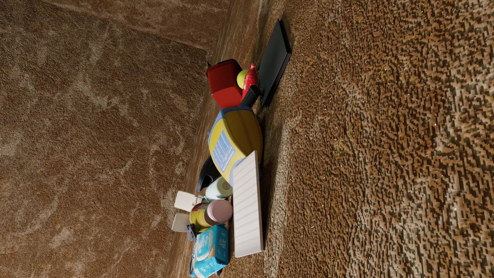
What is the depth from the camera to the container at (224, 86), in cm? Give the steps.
Edges: (224, 60), (224, 108)
True size across the line of sight ~ 16.6 cm
Size in pixels = 108 - 60 = 48 px
Focal length ~ 350 px
Depth = focal length * true size / size in pixels = 350 * 16.6 / 48 = 121.0 cm
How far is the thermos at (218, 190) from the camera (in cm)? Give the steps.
Edges: (207, 200), (228, 183)
True size across the line of sight ~ 8.9 cm
Size in pixels = sqrt((228 - 207)**2 + (200 - 183)**2) = 27 px
Depth = focal length * true size / size in pixels = 350 * 8.9 / 27 = 115.4 cm
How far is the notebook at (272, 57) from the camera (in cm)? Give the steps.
Edges: (278, 20), (262, 106)
True size across the line of sight ~ 24.1 cm
Size in pixels = sqrt((278 - 262)**2 + (106 - 20)**2) = 87 px
Depth = focal length * true size / size in pixels = 350 * 24.1 / 87 = 97.0 cm
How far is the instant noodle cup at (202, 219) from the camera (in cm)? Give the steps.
Edges: (195, 205), (208, 228)
True size across the line of sight ~ 8.8 cm
Size in pixels = sqrt((208 - 195)**2 + (228 - 205)**2) = 26 px
Depth = focal length * true size / size in pixels = 350 * 8.8 / 26 = 118.5 cm
